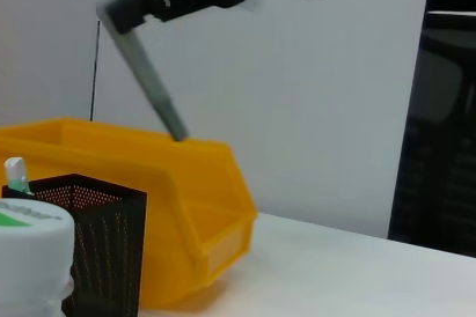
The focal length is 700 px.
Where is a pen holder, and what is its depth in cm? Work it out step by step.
Location: (102, 307)
Edges: (64, 176), (137, 316)
Size in pixels = √((137 − 64)² + (316 − 176)²) = 158 px
Physical size ≈ 11.5 cm
Distance from the camera = focal length × physical size ÷ size in pixels = 700 × 11.5 ÷ 158 = 50.9 cm
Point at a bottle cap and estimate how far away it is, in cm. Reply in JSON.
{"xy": [9, 248], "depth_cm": 16.4}
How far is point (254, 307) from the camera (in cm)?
58.5
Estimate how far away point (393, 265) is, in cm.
72.6
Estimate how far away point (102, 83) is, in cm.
95.5
